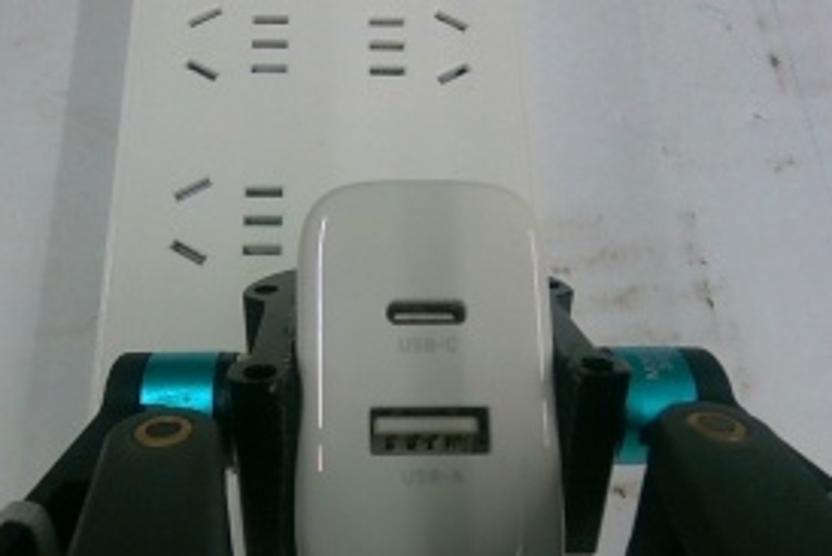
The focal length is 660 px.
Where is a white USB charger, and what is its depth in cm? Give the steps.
Position in the image: (426, 399)
Edges: (305, 401), (554, 401)
Apparent size = 554 − 305 = 249 px
True size ≈ 3.3 cm
Distance from the camera = focal length × true size / apparent size = 660 × 3.3 / 249 = 8.7 cm
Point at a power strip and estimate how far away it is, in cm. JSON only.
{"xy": [326, 126], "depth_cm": 13.6}
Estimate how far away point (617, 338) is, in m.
0.156
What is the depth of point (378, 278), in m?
0.093
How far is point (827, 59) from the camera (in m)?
0.179
